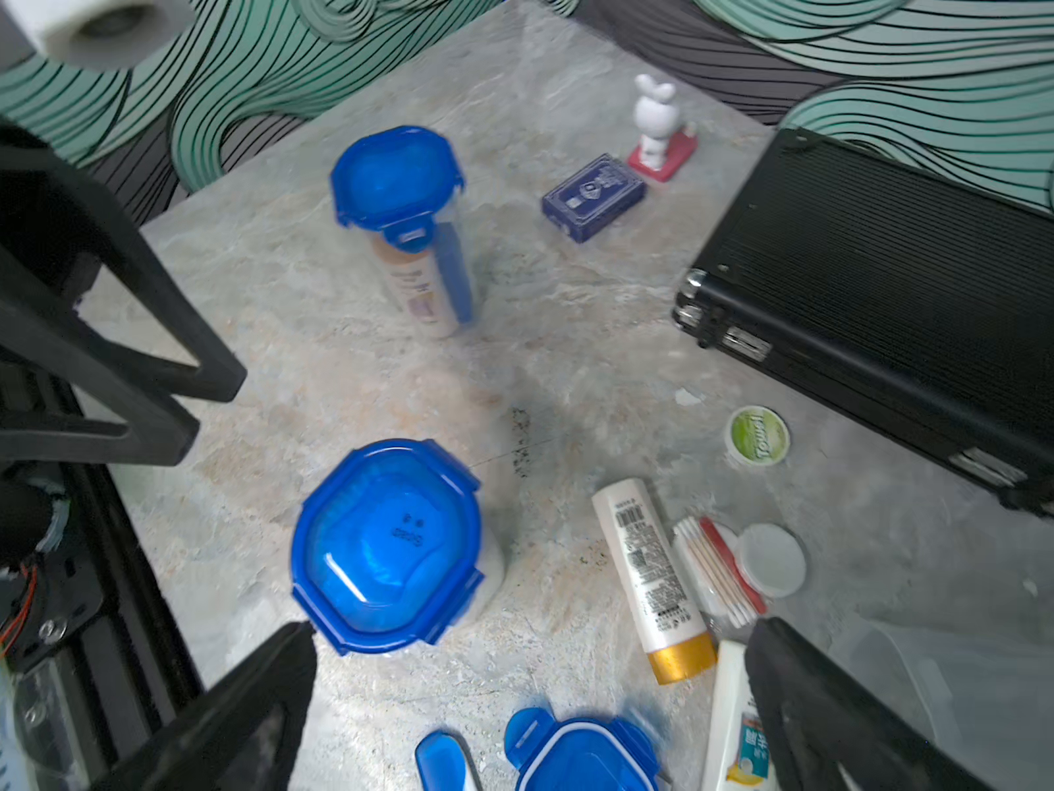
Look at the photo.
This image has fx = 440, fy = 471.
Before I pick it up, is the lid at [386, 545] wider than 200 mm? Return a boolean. False
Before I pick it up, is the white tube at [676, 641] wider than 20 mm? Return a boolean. True
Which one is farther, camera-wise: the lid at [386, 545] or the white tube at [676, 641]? The white tube.
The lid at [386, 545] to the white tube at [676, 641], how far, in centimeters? 19.9 cm.
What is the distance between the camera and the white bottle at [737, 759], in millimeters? 275 mm.
